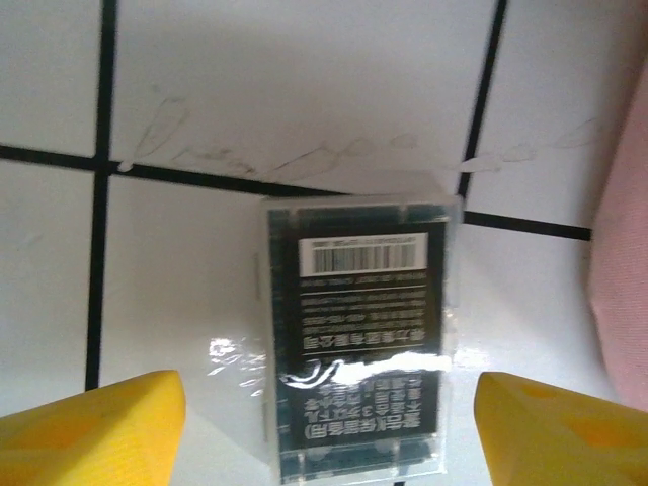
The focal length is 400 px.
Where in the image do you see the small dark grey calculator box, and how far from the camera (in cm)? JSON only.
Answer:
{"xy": [354, 304], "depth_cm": 10.9}

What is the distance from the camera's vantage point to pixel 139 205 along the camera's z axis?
106mm

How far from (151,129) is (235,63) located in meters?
0.028

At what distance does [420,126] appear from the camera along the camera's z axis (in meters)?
0.112

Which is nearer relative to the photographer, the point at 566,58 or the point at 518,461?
the point at 518,461

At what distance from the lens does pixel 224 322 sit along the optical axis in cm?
11.6

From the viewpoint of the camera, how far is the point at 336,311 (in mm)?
109

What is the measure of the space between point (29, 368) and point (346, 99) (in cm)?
11.6

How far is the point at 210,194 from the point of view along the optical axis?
108 mm

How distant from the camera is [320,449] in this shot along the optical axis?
12.1 cm

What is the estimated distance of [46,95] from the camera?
0.098m

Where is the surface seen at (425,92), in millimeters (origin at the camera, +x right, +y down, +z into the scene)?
(29, -42, 111)

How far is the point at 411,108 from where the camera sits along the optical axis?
0.111 m

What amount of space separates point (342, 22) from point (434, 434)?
12.2 cm

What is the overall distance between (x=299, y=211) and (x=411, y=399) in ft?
0.215

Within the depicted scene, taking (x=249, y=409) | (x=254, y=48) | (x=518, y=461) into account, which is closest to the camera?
(x=518, y=461)

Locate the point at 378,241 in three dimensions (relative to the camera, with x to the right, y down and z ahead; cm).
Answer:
(1.5, -0.1, 10.6)

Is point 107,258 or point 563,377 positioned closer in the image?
point 107,258
